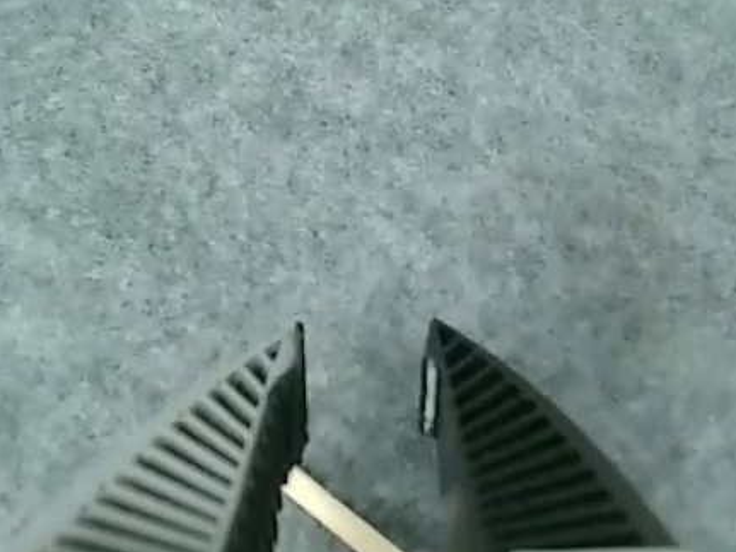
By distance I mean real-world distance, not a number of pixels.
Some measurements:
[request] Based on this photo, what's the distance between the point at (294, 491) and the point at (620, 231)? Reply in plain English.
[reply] A straight line from the point at (294, 491) to the point at (620, 231) would be 10 centimeters long.
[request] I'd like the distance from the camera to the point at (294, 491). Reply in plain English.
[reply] The photo places the point at (294, 491) at a depth of 17 centimeters.
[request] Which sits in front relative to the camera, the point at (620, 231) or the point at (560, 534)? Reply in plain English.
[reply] Of the two, the point at (620, 231) and the point at (560, 534), the one nearest the camera is the point at (560, 534).
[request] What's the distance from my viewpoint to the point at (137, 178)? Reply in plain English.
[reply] The camera sees the point at (137, 178) at a depth of 18 centimeters.
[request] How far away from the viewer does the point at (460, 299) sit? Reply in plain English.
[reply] The point at (460, 299) has a depth from the camera of 18 centimeters.
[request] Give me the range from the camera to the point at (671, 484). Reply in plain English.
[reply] The distance from the camera to the point at (671, 484) is 18 centimeters.
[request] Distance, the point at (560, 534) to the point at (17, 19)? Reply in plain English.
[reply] The estimated distance from the point at (17, 19) to the point at (560, 534) is 17 centimeters.
